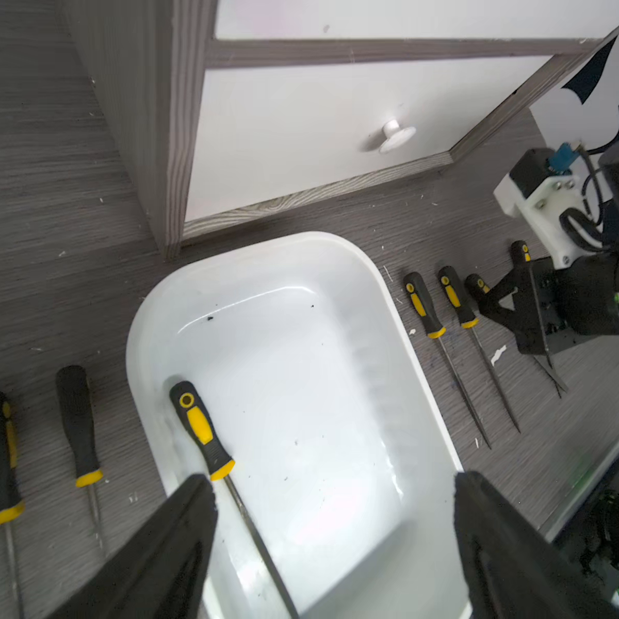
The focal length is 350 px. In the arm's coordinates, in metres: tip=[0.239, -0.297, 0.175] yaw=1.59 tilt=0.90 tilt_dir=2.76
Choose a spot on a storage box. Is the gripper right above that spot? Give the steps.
Storage box: at (306, 363)
Where the gripper would land: (227, 458)
Error right in the picture ≈ 0.055 m
Error up in the picture ≈ 0.060 m
Picture right, in the arm's axes = (cos(yaw), sin(yaw)) = (cos(1.59), sin(1.59)) = (-0.019, 1.000)
Picture up, in the arm's axes = (-sin(yaw), cos(yaw)) = (-1.000, -0.019)
Move = error right × picture right + error up × picture up = 0.055 × (-0.019, 1.000) + 0.060 × (-1.000, -0.019) = (-0.061, 0.054) m
New position = tip + move = (0.239, -0.297) + (-0.061, 0.054) = (0.178, -0.243) m
Distance to move = √((-0.061)² + 0.054²) = 0.081 m
Lined up (within 0.02 m)? 0.081 ≥ 0.02, so no
